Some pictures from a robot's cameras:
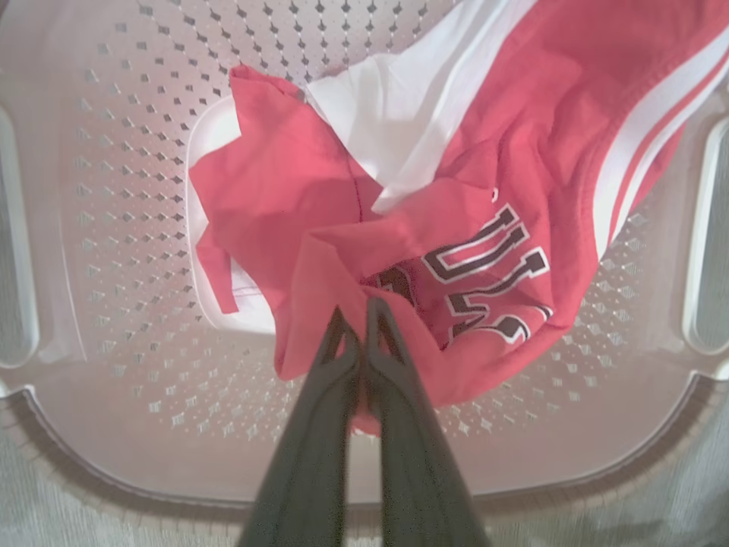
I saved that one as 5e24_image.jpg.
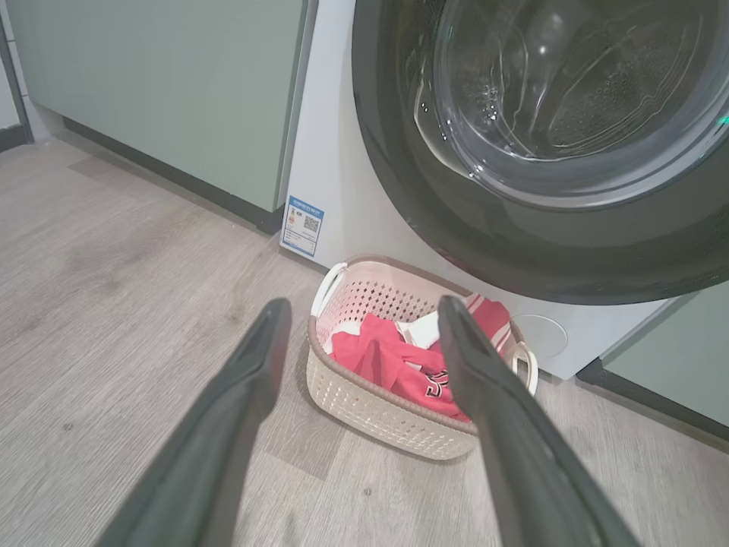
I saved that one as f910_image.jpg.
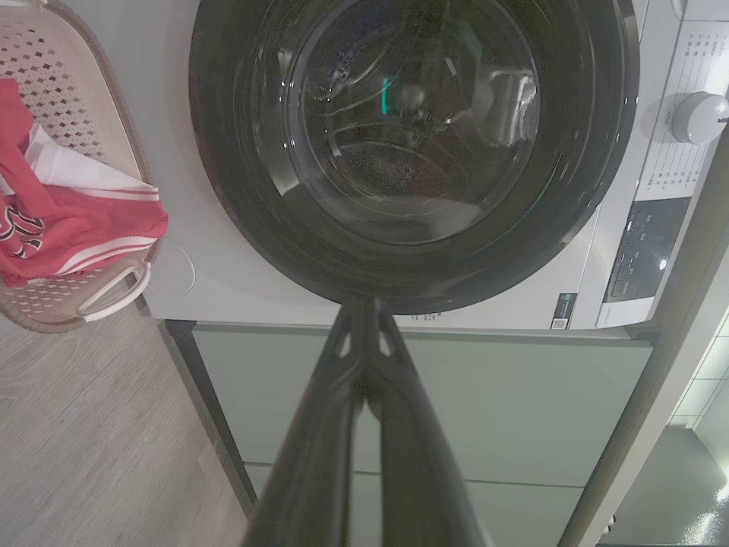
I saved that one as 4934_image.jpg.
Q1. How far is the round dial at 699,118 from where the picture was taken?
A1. Somewhere near 40.7 centimetres.

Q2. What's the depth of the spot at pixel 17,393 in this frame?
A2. The camera is 47.4 centimetres from the spot at pixel 17,393.

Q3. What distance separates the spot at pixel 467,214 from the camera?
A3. 50.8 centimetres or so.

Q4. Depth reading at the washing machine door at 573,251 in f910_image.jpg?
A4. Around 48.7 centimetres.

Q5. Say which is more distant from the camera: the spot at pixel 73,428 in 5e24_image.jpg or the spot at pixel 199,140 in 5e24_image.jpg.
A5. The spot at pixel 199,140 in 5e24_image.jpg, I'd say.

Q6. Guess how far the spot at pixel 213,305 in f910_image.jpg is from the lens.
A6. About 65.2 centimetres.

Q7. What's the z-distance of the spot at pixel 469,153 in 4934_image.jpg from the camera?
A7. It's 48.9 centimetres away.

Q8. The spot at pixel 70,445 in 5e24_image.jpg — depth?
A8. Depth: 15.4 centimetres.

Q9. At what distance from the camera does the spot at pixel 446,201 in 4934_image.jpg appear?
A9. The depth is 51.5 centimetres.

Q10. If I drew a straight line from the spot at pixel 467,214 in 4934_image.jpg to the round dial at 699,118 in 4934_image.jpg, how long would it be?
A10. About 28.2 centimetres apart.

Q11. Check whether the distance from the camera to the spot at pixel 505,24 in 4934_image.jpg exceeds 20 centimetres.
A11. Yes.

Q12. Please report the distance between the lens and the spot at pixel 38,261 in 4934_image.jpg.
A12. The depth is 39.9 centimetres.

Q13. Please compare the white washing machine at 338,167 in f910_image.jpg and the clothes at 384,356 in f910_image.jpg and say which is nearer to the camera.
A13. The clothes is closer to the camera.

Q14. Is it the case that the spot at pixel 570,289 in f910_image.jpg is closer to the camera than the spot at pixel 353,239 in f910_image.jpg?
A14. Yes.

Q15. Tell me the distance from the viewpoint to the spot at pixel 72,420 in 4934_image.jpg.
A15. It's roughly 55.2 centimetres from the lens.

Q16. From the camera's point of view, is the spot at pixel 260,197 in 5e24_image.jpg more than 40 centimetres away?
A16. No.

